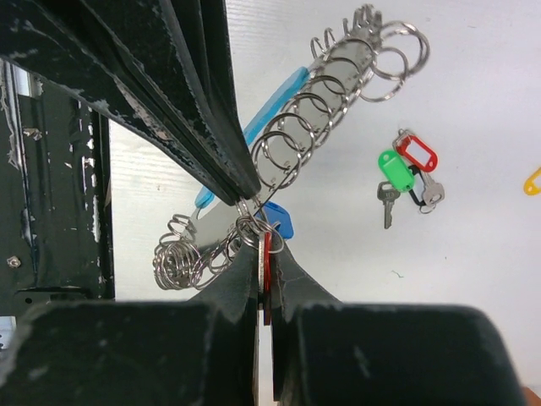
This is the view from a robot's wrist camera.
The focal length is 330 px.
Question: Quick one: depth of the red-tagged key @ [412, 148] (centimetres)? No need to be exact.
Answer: 33 cm, roughly.

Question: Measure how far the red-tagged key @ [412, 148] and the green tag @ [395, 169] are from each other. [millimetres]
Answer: Straight line: 26 mm.

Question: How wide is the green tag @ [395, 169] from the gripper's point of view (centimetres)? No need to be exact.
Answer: 2 cm wide.

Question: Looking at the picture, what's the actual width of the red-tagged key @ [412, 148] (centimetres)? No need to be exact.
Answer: Around 2 cm, I'd say.

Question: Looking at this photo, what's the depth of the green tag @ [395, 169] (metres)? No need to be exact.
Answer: Maybe 0.33 m.

